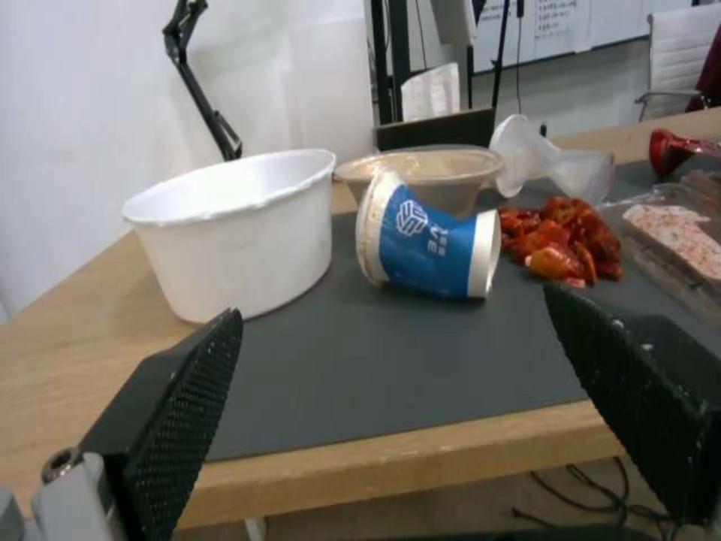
**Question:** Relative to the camera, is the spot at (66, 431) nearer than the spot at (606, 504)? Answer yes or no.
**Answer:** yes

**Question:** I need to know if the spot at (650, 97) is closer than 1 meter to the camera. Answer yes or no.
**Answer:** no

**Question:** Length of the straight line joining the spot at (108, 92) and the spot at (149, 222)? Round it.
**Answer:** 0.63 meters

**Question:** Depth check: is the spot at (451, 26) in front of the spot at (108, 92) from the camera's point of view? Answer yes or no.
**Answer:** no

**Question:** Compute the norm of the vector from the spot at (606, 504) to the spot at (73, 481). Round it.
**Answer:** 1.27 meters

**Question:** Identify the one closer to the camera: the spot at (73, 481) or the spot at (149, 222).
**Answer:** the spot at (73, 481)

**Question:** The spot at (451, 26) and the spot at (650, 97): distance? Round it.
**Answer:** 1.23 meters

